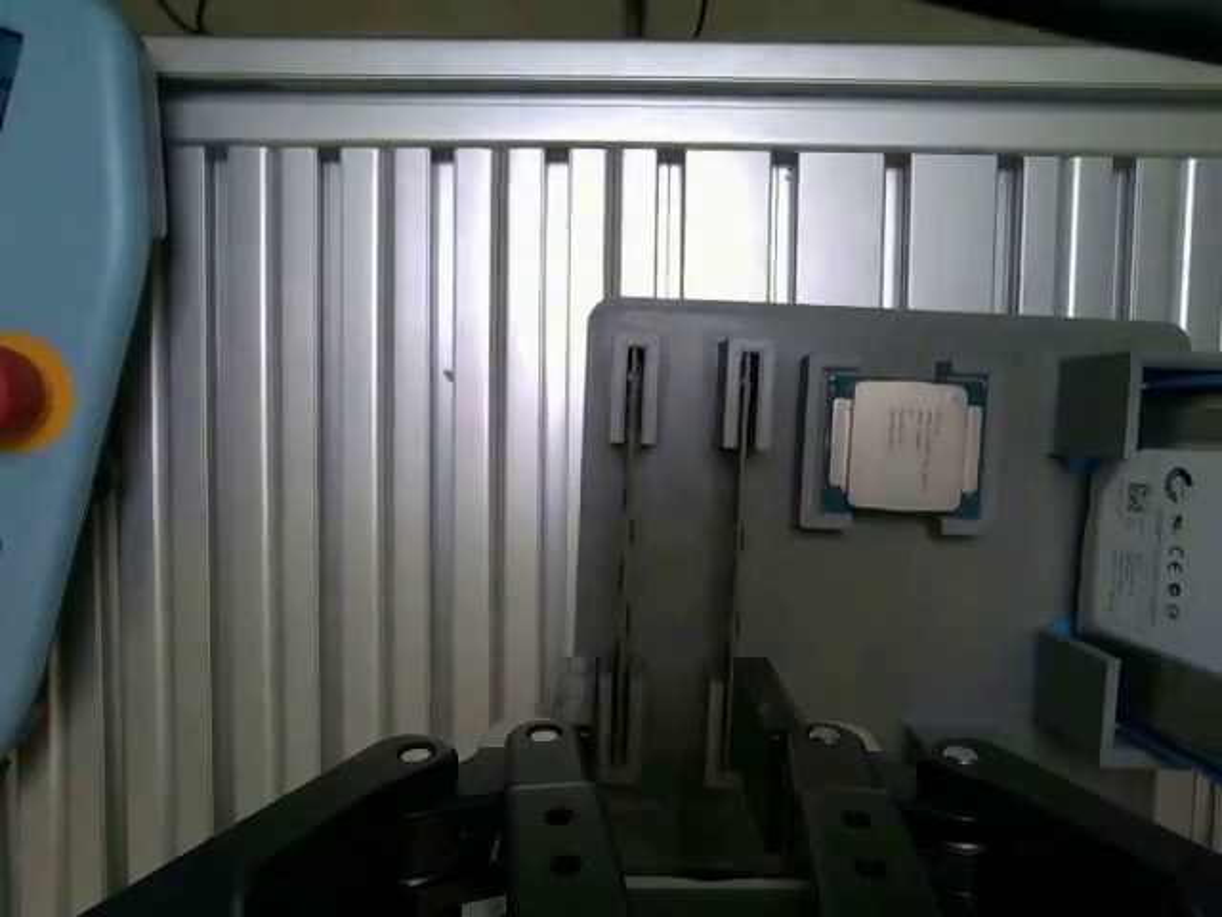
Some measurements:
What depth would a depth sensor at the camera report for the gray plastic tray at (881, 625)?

approx. 26.0 cm

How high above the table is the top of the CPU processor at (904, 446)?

approx. 2.2 cm

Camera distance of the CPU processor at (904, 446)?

approx. 24.4 cm

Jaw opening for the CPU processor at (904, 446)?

approx. 5.2 cm

